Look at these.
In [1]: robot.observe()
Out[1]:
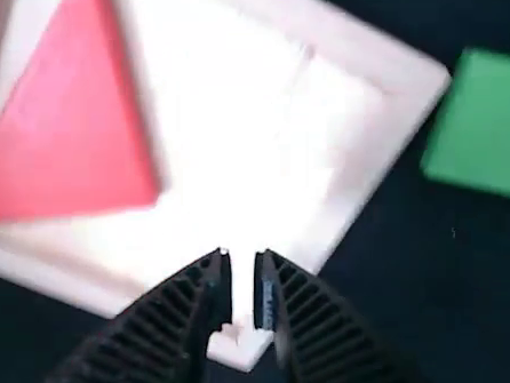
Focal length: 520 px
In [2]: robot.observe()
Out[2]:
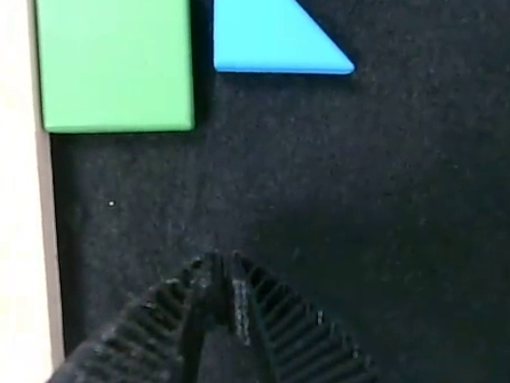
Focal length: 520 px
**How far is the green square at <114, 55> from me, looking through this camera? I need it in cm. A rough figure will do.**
13

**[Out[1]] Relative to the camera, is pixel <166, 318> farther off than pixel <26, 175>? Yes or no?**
No.

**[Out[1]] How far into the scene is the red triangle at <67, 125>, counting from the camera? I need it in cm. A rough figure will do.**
15

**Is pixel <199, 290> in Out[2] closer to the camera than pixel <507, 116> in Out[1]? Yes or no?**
Yes.

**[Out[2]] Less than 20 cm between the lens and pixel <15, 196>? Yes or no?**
Yes.

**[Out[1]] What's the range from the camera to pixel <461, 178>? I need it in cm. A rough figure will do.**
15

